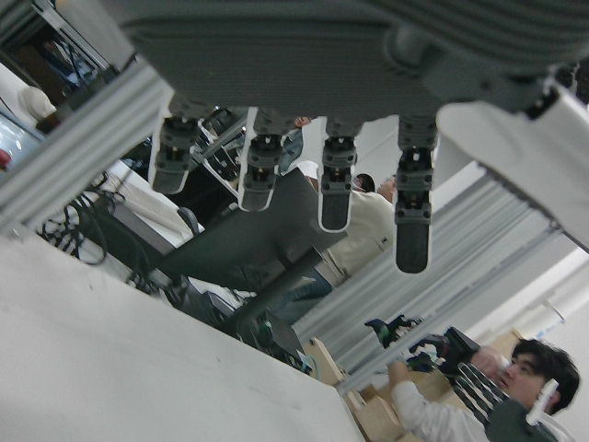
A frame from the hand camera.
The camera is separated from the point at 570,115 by 84mm.
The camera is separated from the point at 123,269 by 850mm.
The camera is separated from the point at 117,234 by 862mm.
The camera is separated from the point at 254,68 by 85mm.
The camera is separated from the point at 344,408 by 1386mm.
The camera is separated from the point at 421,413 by 1477mm.
